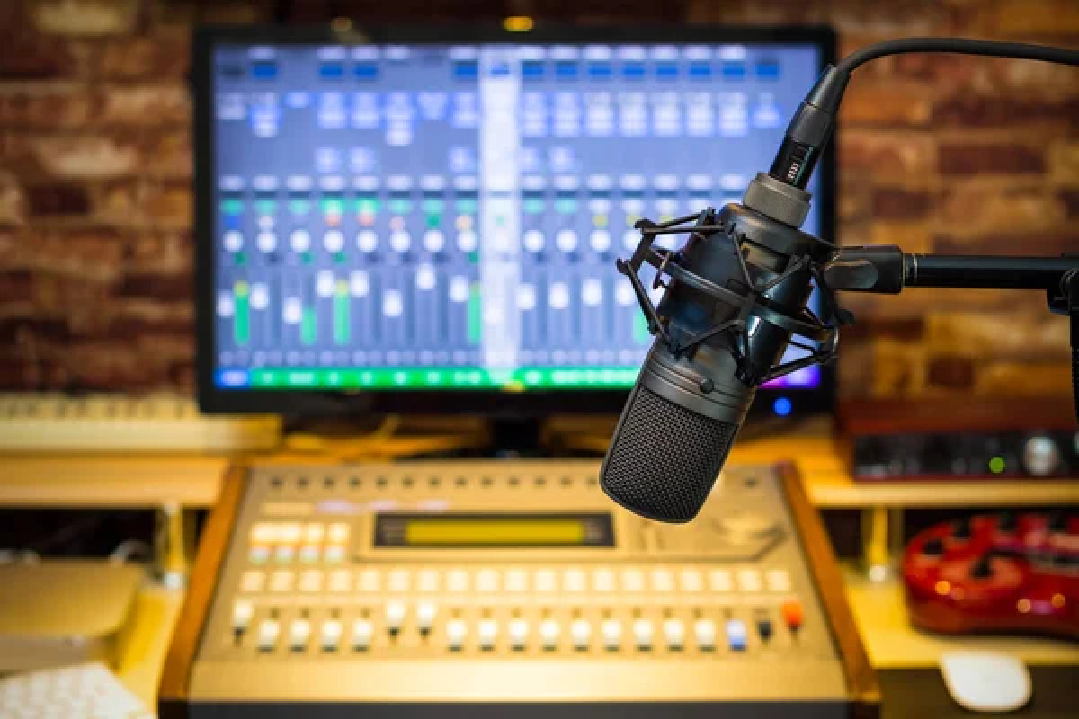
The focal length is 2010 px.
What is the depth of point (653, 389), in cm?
102.3
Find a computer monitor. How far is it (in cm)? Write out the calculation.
Position in the image: (464, 204)
Edges: (200, 263), (826, 160)
Size in pixels = sqrt((826 - 200)^2 + (263 - 160)^2) = 634 px
Real size ≈ 46.7 cm
Distance from the camera = focal length * real size / size in pixels = 2010 * 46.7 / 634 = 148.1 cm
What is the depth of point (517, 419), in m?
1.543
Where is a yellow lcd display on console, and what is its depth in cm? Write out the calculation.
Position in the image: (493, 531)
Edges: (374, 531), (612, 531)
Size in pixels = 612 - 374 = 238 px
Real size ≈ 16.4 cm
Distance from the camera = focal length * real size / size in pixels = 2010 * 16.4 / 238 = 138.5 cm
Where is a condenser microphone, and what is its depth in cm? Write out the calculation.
Position in the image: (709, 365)
Edges: (641, 513), (759, 178)
Size in pixels = sqrt((759 - 641)^2 + (513 - 178)^2) = 355 px
Real size ≈ 17.9 cm
Distance from the camera = focal length * real size / size in pixels = 2010 * 17.9 / 355 = 101.3 cm
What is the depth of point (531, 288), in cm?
148.9
